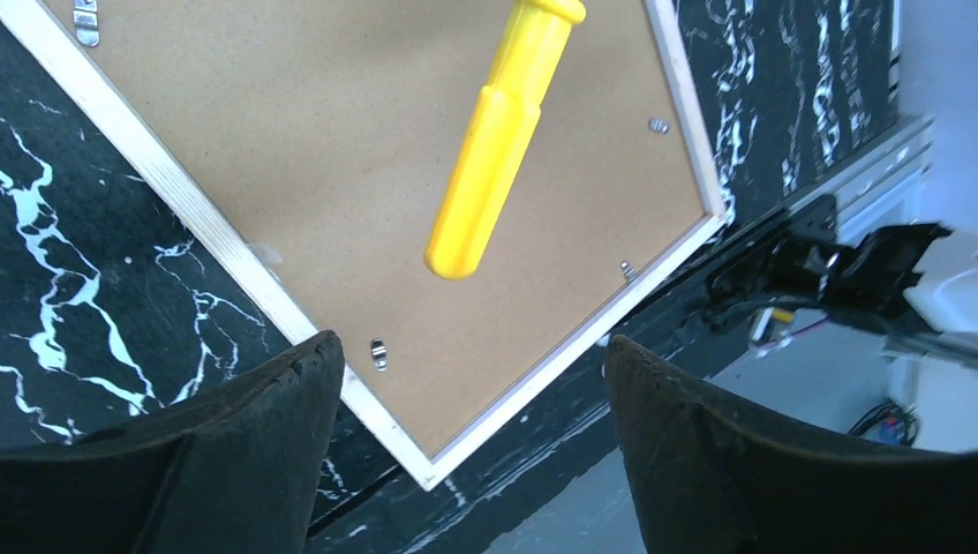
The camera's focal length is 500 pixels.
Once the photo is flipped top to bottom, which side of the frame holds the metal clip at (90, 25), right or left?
left
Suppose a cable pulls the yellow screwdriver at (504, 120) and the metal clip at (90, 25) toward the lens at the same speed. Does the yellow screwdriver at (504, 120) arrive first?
yes
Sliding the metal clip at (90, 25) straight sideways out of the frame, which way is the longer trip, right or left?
right
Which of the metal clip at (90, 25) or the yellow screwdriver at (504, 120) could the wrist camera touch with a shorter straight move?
the yellow screwdriver
